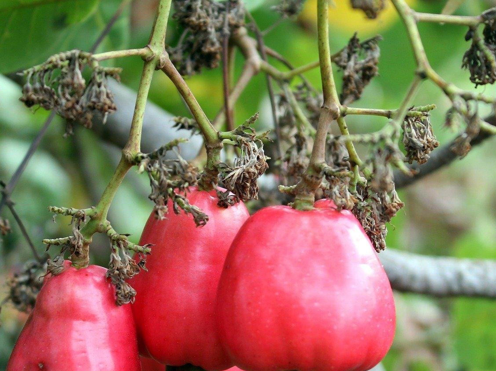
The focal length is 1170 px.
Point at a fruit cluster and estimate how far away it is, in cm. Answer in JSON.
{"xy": [205, 327], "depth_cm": 49.1}
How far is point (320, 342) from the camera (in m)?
0.460
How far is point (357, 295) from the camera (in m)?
0.465
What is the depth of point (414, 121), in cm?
48.5
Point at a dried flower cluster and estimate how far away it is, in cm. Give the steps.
Pixel: (70, 88)
Endpoints: (24, 81), (112, 93)
Apparent size = √((112 - 24)² + (93 - 81)²) = 89 px
Physical size ≈ 3.6 cm
Distance = focal length · physical size / apparent size = 1170 · 3.6 / 89 = 47.3 cm
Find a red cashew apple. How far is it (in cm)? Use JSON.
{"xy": [306, 306], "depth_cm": 46.0}
